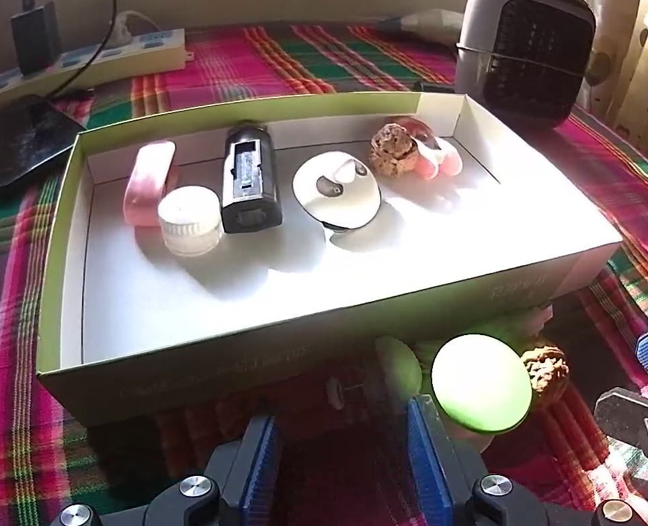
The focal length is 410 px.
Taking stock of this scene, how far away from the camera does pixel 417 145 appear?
0.707 ft

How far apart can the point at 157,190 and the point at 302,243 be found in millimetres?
70

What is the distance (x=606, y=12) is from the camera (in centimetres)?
34.8

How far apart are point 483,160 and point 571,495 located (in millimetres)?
205

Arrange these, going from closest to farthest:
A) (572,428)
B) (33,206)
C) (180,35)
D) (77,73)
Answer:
(572,428), (33,206), (77,73), (180,35)

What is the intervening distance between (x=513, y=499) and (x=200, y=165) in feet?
0.701

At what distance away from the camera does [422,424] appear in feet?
0.324

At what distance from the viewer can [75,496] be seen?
0.329ft

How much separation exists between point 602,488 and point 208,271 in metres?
0.183

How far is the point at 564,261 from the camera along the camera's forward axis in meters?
0.148

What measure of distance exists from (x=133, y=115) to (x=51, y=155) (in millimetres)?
74

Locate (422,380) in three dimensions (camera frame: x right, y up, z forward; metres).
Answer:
(0.034, -0.040, 0.134)

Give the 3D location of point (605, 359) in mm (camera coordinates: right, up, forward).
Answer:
(131, -42, 155)

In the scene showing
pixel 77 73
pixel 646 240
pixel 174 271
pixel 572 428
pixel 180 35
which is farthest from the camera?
pixel 180 35

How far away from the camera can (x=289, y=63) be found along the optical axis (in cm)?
36.4

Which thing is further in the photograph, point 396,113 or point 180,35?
point 180,35

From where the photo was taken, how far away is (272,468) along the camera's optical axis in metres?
0.094

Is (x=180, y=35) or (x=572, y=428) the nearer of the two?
(x=572, y=428)

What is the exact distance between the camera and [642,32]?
0.535 meters

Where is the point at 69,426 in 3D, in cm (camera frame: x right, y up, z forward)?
(-9.1, -5.5, 11.6)

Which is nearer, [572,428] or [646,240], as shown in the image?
[572,428]

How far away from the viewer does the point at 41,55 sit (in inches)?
11.45

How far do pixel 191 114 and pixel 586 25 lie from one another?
0.992 ft
